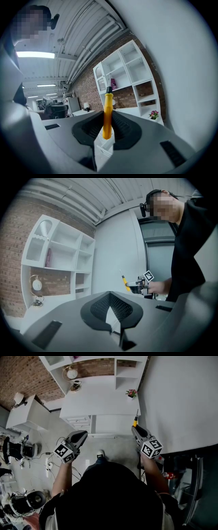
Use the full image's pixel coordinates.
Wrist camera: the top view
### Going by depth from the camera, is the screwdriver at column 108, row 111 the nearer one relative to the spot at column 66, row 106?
yep

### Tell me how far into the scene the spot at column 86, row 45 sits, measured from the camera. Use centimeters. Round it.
137cm from the camera.

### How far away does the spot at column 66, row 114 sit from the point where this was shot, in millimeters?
The depth is 235mm.

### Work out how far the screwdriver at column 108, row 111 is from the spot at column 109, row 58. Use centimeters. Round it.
Around 107cm.

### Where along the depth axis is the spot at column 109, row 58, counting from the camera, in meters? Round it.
Its depth is about 0.96m.

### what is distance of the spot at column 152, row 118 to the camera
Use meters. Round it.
It's 0.43m away.

